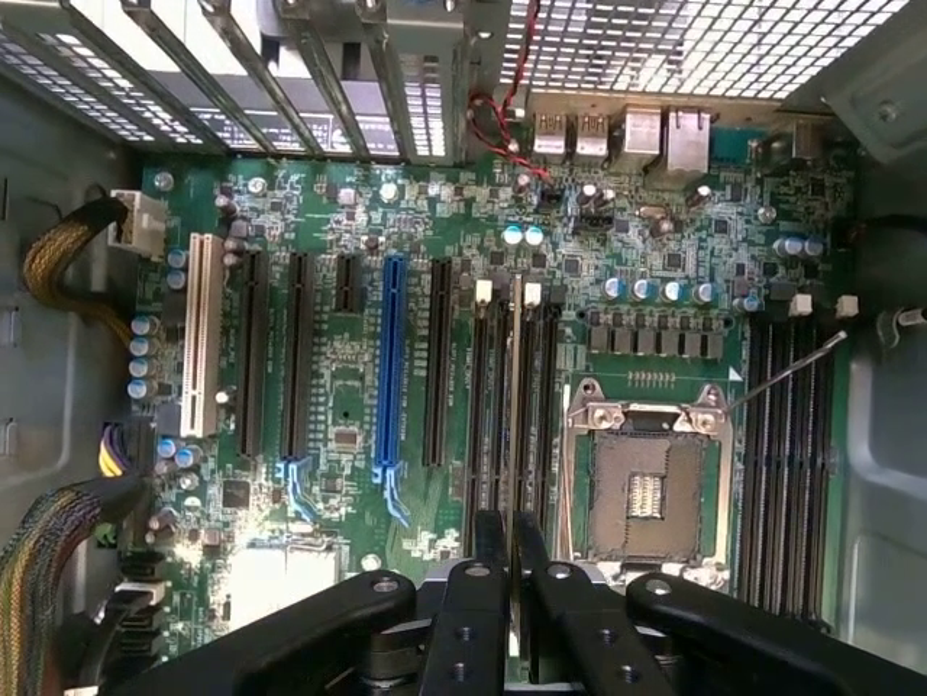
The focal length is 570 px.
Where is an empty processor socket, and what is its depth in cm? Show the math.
Position in the image: (645, 486)
Edge pixels: (645, 562), (649, 436)
Size in the image = √((649 - 645)² + (562 - 436)²) = 126 px
Real size ≈ 5.6 cm
Distance from the camera = focal length × real size / size in the image = 570 × 5.6 / 126 = 25.3 cm
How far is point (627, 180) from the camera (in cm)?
25.5
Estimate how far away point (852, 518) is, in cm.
25.1
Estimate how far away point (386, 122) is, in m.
0.216
